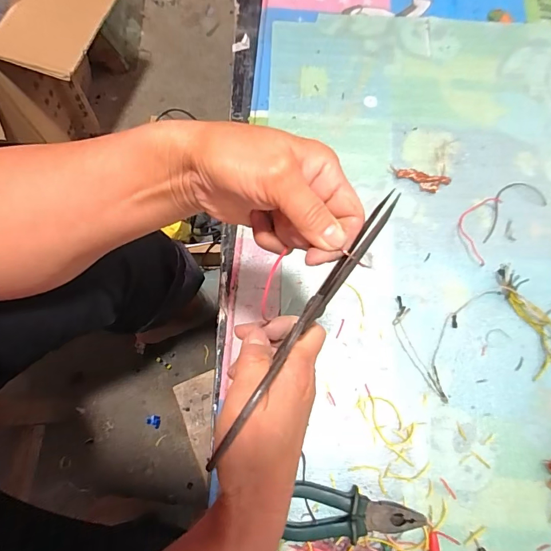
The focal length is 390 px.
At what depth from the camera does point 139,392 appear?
29.01 inches

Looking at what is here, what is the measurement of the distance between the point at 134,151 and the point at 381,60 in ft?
1.65

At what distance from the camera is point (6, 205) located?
263mm

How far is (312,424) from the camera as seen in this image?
0.43 meters

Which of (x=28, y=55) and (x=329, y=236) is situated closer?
(x=329, y=236)

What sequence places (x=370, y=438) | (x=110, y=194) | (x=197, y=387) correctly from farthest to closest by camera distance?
(x=197, y=387) → (x=370, y=438) → (x=110, y=194)

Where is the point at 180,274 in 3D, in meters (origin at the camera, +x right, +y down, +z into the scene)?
(-0.125, 0.000, 0.530)

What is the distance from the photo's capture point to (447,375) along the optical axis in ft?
1.46

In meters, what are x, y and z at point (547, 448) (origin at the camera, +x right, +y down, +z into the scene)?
(0.308, 0.196, 0.417)

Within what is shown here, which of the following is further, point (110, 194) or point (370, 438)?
point (370, 438)

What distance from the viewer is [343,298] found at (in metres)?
0.48

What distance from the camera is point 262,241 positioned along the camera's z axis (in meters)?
0.27

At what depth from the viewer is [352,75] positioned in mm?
599

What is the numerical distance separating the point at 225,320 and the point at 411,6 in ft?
1.94

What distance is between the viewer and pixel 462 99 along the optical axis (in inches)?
22.67

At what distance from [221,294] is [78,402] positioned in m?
0.42

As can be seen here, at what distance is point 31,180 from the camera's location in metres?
0.26

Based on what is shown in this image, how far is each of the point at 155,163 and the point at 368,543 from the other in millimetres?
409

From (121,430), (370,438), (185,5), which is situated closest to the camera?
(370,438)

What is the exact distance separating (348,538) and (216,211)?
1.183 ft

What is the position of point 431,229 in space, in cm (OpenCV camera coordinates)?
(20.9, -6.0, 51.3)

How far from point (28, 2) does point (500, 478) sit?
93.8 cm
